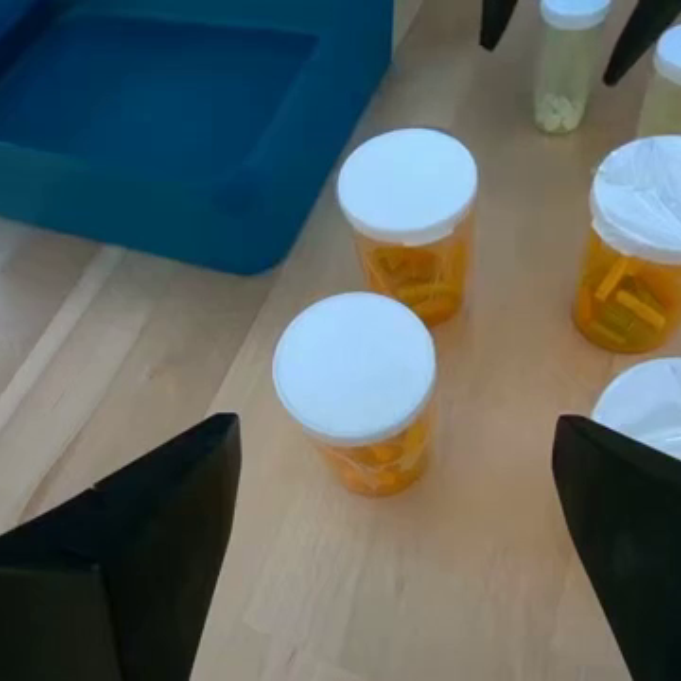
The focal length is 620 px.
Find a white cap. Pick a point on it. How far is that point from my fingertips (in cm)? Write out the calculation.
Where the fingertips would meet: at (395, 453), depth ≈ 11.0 cm
White cap: at (405, 180), depth ≈ 19.9 cm
Forward = object depth − fingertip depth = 19.9 − 11.0 = 8.9 cm
Right of the fingertips ≈ 1.2 cm
Down from the fingertips ≈ -7.3 cm
Total distance = √(forward² + right² + down²) = √(8.9² + 1.2² + (-7.3)²) = 11.6 cm
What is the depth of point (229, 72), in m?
0.354
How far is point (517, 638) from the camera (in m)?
0.188
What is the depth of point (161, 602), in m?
0.078
